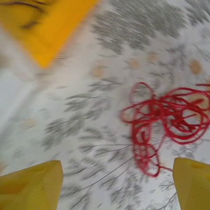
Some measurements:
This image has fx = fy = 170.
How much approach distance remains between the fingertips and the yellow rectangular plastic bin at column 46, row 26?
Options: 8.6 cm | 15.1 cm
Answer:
8.6 cm
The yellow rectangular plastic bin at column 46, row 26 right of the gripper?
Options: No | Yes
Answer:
No
